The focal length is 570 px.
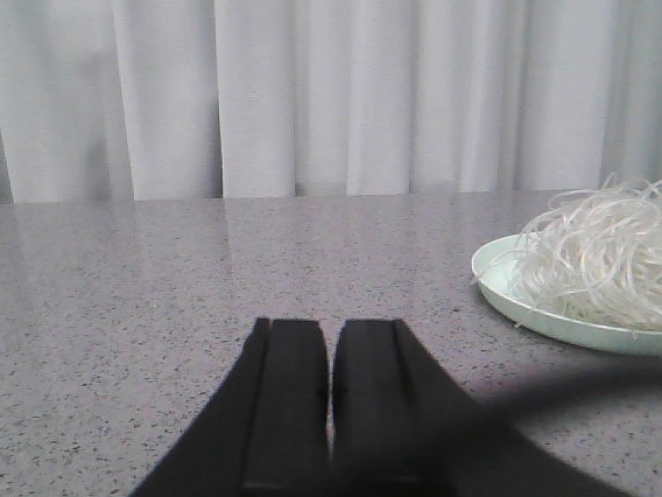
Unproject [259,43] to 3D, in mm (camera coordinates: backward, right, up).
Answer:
(-679, -86, 245)

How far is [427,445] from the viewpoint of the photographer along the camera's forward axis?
0.250ft

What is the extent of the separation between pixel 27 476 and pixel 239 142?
1.697ft

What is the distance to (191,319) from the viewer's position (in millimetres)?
399

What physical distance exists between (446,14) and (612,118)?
0.252 m

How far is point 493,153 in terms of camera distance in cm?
72.7

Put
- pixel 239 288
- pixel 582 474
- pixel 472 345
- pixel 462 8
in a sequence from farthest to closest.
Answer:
pixel 462 8, pixel 239 288, pixel 472 345, pixel 582 474

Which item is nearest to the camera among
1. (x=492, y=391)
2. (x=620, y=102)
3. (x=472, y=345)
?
(x=492, y=391)

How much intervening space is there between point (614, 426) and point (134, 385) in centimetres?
24.6

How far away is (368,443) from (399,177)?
0.671 m

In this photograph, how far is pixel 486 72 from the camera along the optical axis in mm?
683

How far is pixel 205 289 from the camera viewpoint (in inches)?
17.55

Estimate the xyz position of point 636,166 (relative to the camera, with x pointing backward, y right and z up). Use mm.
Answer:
(-751, 402, 108)

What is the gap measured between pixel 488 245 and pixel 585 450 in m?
0.219

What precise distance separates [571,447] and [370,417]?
0.212 metres

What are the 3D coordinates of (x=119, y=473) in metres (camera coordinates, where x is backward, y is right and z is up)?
(-0.255, -0.092, -0.097)

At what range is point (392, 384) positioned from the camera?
94mm

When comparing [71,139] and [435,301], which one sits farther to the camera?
[71,139]

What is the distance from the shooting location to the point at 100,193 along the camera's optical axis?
2.485 feet

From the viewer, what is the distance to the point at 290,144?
2.374 ft

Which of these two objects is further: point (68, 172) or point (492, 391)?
point (68, 172)

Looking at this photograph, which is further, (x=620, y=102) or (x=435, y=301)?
(x=620, y=102)

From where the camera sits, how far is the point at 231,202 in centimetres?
72.5
